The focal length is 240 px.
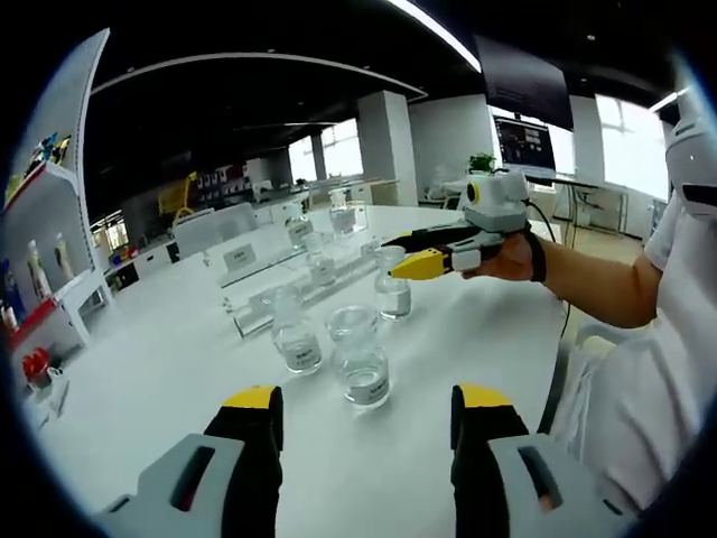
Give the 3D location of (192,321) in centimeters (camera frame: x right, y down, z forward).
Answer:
(-33.3, 9.2, 35.5)

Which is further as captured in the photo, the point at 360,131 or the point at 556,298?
the point at 360,131

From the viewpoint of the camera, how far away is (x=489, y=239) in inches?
9.44

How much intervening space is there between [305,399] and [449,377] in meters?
0.14

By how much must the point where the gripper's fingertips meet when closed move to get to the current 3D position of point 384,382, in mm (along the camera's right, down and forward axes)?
(18, 41, 59)

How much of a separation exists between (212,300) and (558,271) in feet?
2.06

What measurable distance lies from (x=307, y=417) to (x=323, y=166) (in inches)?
241.23

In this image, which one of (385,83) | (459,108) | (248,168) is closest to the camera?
(385,83)

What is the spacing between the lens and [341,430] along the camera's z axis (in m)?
0.17

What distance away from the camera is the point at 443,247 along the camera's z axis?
249 mm

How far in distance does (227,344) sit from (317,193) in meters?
2.66

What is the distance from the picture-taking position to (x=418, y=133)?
14.926 feet

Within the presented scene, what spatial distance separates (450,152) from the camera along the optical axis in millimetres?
4254

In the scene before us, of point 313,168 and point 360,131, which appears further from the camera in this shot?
point 313,168

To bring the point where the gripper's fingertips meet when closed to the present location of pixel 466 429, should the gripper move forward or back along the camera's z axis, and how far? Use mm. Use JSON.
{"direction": "back", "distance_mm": 57}

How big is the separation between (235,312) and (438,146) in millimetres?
5215

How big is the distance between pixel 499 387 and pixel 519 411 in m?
0.04

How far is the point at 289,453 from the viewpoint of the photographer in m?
0.15

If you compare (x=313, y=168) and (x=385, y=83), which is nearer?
(x=385, y=83)

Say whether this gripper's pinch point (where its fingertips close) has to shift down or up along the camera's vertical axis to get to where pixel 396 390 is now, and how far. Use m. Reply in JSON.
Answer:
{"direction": "down", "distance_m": 0.060}

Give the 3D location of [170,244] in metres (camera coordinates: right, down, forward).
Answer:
(-1.867, -0.267, 1.673)

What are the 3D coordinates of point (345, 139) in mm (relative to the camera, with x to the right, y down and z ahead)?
(-504, -3152, 4967)

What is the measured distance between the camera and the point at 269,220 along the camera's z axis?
2333 mm

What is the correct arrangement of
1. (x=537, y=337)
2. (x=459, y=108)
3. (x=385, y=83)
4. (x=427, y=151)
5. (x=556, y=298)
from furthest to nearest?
1. (x=427, y=151)
2. (x=459, y=108)
3. (x=385, y=83)
4. (x=556, y=298)
5. (x=537, y=337)

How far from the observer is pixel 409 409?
180mm

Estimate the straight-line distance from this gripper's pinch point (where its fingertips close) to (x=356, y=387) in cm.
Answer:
6.3

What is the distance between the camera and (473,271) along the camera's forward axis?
0.30m
